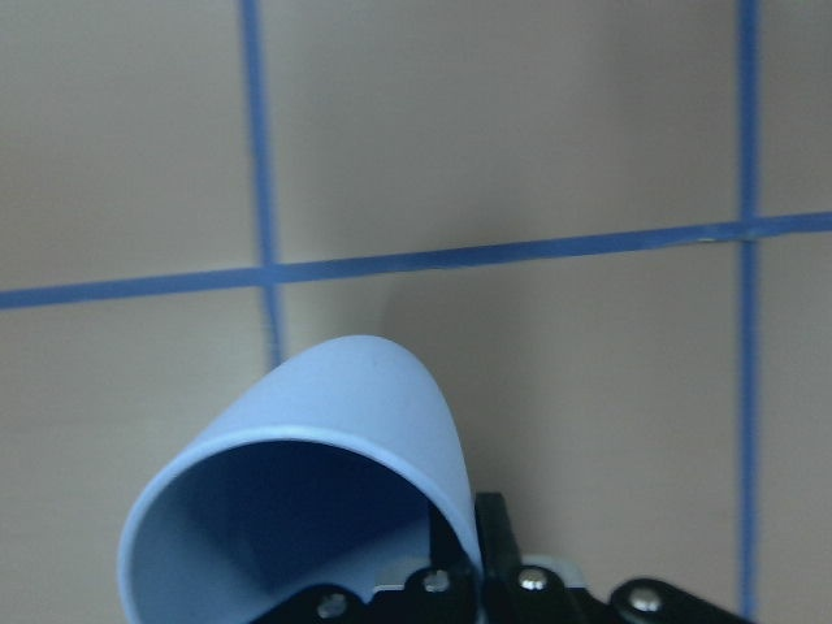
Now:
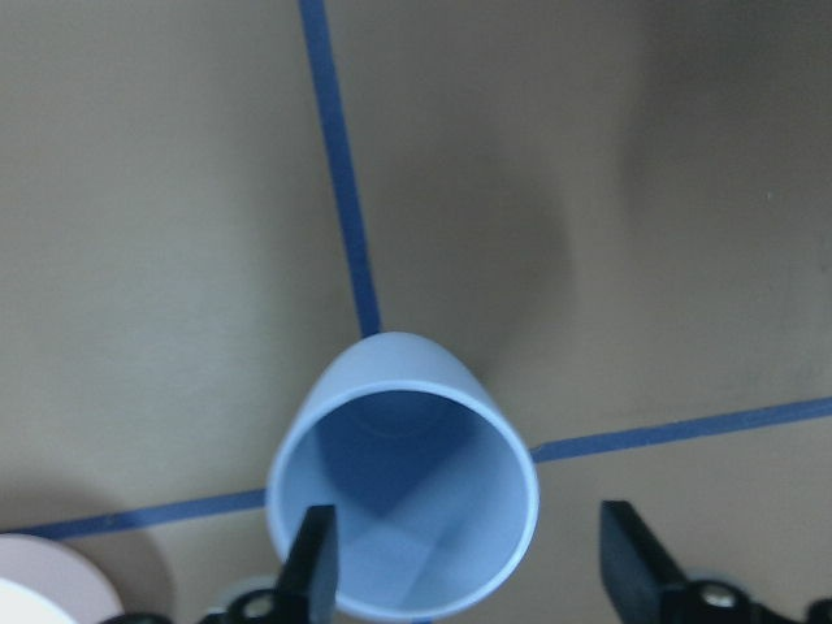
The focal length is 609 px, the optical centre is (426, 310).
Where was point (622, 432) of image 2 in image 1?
out of view
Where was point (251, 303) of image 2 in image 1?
[614, 499]
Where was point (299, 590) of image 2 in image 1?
on the gripper
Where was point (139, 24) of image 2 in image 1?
[574, 287]
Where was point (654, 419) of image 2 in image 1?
out of view
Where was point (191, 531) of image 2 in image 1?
out of view
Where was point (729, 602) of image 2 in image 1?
on the gripper
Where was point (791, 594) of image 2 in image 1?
out of view
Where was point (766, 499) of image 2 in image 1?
out of view
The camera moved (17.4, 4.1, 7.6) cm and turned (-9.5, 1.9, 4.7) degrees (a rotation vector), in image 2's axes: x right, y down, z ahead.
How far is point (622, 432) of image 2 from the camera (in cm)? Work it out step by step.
Match in image 1: out of view, so can't triangulate
Estimated depth ≈ 29.2 cm
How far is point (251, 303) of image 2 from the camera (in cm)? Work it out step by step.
Match in image 1: (614, 499)
Lens distortion: small
With the camera's turn undone = (614, 499) rotated by (9.5, -1.9, -4.7) degrees = (596, 377)
Parallax in x = 596 − 251 = 345 px
Pixels from centre = 596 − 426 = 170 px
Depth = (focal length × move right − pixels from centre × move ahead) ÷ parallax = (609 × 17.4 − 170 × 7.6) ÷ 345 = (10596.6 − 1292) ÷ 345 = 9304.6 ÷ 345 = 27.0 cm
